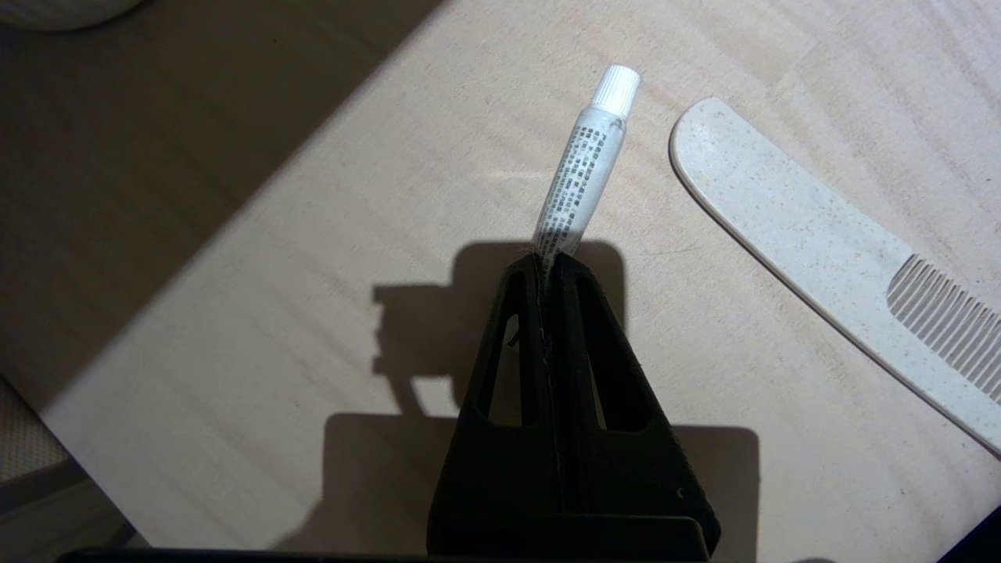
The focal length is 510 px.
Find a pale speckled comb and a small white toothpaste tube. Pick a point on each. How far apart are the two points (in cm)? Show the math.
Pale speckled comb: at (829, 250), depth ~ 12.2 cm
Small white toothpaste tube: at (583, 168), depth ~ 12.0 cm
Gap across the image ~ 6.3 cm
Depth gap = 12.2 - 12.0 = 0.2 cm
Straight-line distance = sqrt(gap across the image**2 + depth gap**2) = sqrt(6.3**2 + 0.2**2) = 6.3 cm
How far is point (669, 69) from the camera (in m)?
0.126
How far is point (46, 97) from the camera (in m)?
0.135
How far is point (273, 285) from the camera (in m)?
0.131
